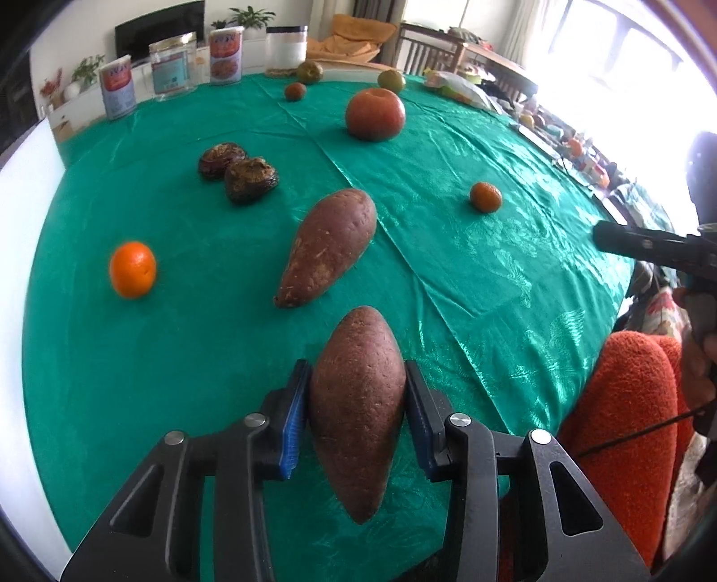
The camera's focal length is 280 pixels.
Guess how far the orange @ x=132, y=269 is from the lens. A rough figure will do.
~0.12m
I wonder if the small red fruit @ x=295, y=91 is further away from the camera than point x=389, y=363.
yes
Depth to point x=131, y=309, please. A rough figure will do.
~0.13m
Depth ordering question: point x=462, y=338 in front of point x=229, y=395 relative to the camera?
no
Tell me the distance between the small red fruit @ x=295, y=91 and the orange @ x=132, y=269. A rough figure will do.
~0.34m
